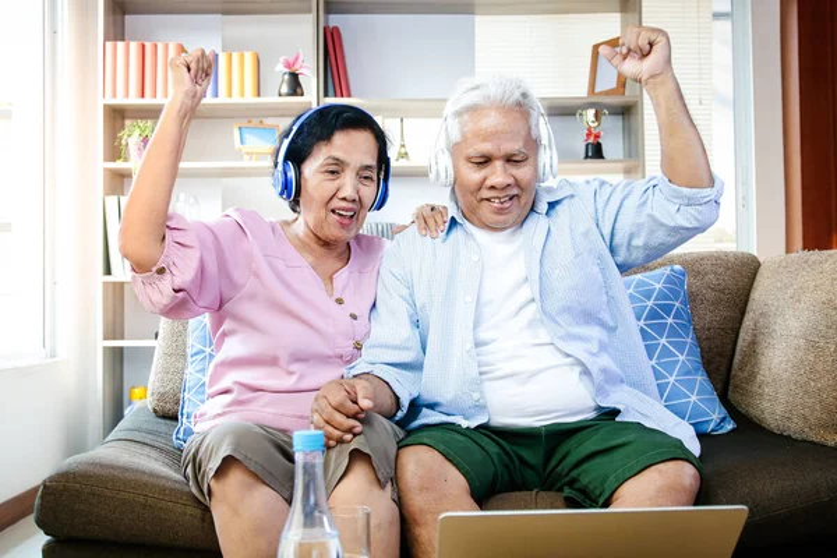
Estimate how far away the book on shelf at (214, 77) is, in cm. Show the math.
Opposite edges: (214, 52), (212, 98)
True size ~ 23.6 cm
Size in the image = sqrt((214 - 212)**2 + (98 - 52)**2) = 46 px
Focal length ~ 820 px
Distance from the camera = focal length * true size / size in the image = 820 * 23.6 / 46 = 420.7 cm
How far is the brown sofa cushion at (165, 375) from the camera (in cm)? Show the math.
Opposite edges: (175, 321), (160, 417)
True size ~ 26.0 cm
Size in the image = sqrt((175 - 160)**2 + (417 - 321)**2) = 97 px
Distance from the camera = focal length * true size / size in the image = 820 * 26.0 / 97 = 219.8 cm
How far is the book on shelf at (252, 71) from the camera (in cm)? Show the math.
Opposite edges: (251, 51), (251, 98)
True size ~ 23.5 cm
Size in the image = 98 - 51 = 47 px
Distance from the camera = focal length * true size / size in the image = 820 * 23.5 / 47 = 410.0 cm
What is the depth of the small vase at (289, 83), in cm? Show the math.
Opposite edges: (278, 92), (304, 92)
True size ~ 13.1 cm
Size in the image = 304 - 278 = 26 px
Distance from the camera = focal length * true size / size in the image = 820 * 13.1 / 26 = 413.2 cm
